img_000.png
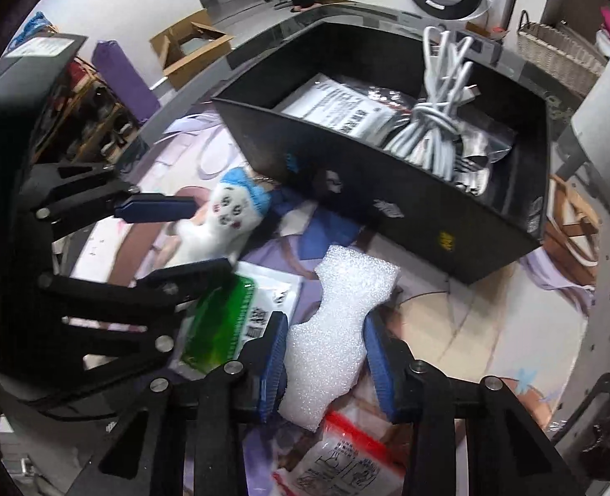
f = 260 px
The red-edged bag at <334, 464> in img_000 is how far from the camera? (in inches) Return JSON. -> {"result_in": 3.6}
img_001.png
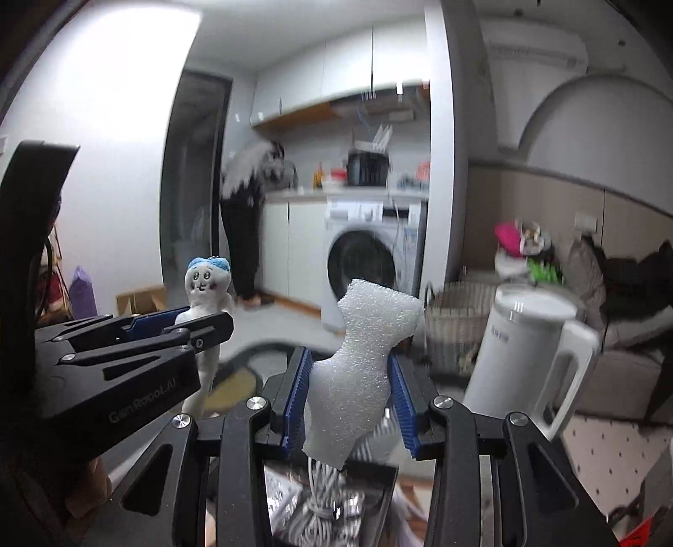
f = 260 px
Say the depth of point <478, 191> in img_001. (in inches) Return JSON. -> {"result_in": 58.8}
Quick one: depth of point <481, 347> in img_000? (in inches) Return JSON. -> {"result_in": 4.5}
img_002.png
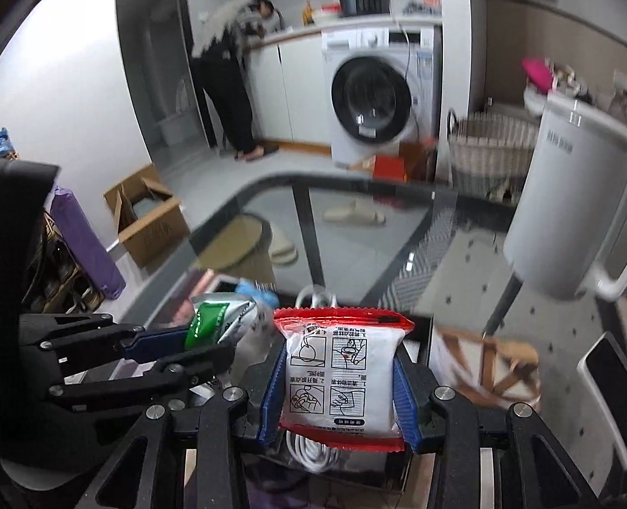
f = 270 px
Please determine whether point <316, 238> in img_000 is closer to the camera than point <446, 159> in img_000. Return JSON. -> {"result": false}
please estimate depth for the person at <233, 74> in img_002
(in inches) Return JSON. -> {"result_in": 58.6}
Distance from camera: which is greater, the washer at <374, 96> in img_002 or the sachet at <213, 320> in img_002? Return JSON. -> {"result": "washer"}
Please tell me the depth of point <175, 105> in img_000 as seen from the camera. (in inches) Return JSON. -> {"result_in": 10.8}
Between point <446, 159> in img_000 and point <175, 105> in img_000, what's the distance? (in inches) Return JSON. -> {"result_in": 13.1}
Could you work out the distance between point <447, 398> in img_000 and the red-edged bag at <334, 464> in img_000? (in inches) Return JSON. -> {"result_in": 3.1}
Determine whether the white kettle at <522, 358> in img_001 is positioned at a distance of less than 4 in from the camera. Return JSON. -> {"result": false}
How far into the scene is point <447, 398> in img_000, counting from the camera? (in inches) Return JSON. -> {"result_in": 2.2}
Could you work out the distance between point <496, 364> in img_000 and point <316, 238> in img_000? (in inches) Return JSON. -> {"result_in": 5.5}
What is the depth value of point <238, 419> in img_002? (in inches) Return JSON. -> {"result_in": 2.7}
